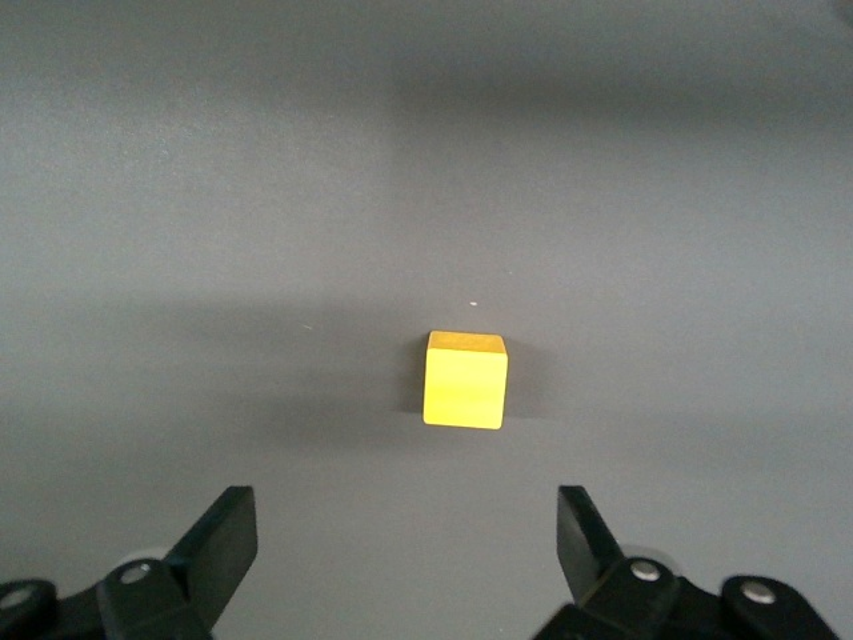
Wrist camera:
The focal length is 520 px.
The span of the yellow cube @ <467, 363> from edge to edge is 50 millimetres.
